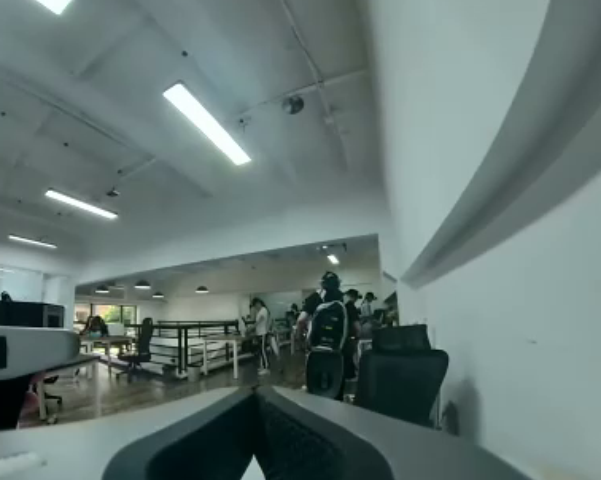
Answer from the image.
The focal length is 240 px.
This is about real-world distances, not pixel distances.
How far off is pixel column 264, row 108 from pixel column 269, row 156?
0.85m

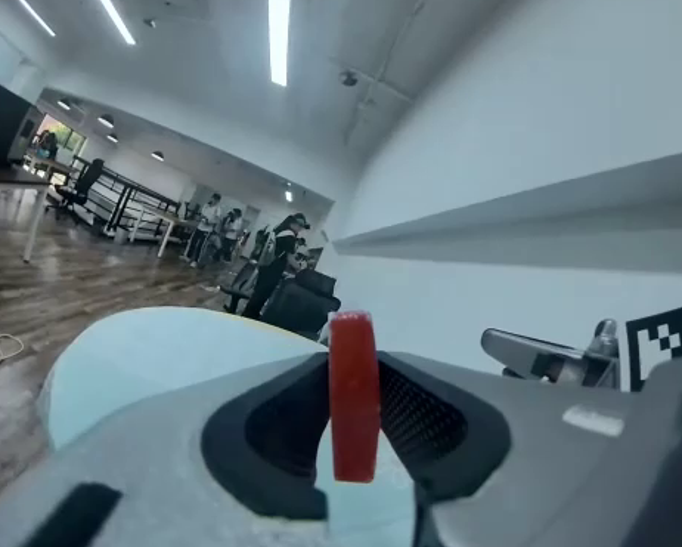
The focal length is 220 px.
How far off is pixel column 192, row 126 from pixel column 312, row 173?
2.30m

